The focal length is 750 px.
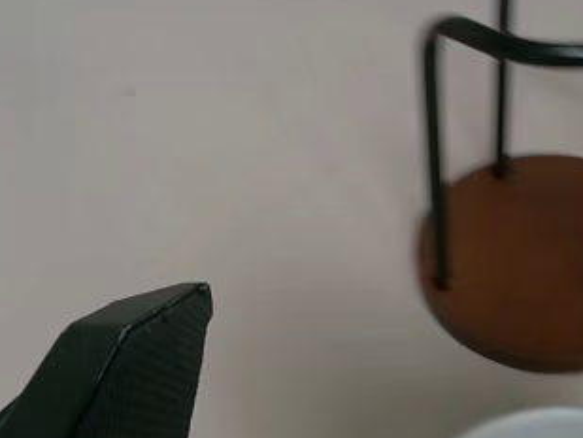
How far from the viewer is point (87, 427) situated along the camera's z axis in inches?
2.64

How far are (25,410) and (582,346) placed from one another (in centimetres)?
21.7

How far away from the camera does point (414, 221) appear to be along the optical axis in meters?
0.308

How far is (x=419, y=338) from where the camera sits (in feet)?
0.881

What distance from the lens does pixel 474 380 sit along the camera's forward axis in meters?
0.252

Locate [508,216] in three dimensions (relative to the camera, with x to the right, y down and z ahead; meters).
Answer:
(0.087, -0.001, 0.292)

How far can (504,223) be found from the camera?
29.0 cm

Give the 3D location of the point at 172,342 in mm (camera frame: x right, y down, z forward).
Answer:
(-14, 15, 91)

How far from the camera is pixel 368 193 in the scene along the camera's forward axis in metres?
0.325

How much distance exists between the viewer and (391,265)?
295 millimetres

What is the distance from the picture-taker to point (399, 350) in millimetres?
267

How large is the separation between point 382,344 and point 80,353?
20.5 cm

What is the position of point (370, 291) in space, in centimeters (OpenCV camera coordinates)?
(3.1, 2.8, 28.9)

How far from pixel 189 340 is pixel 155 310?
0.49 inches

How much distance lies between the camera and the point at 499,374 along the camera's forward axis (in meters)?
0.252
